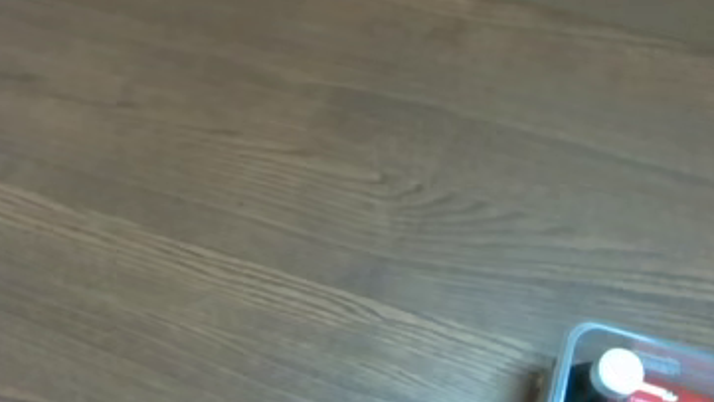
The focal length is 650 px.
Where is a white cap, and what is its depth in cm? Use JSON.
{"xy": [618, 371], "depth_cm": 42.2}
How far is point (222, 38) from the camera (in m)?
0.67
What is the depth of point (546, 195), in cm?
60.5
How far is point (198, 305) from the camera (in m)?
0.55
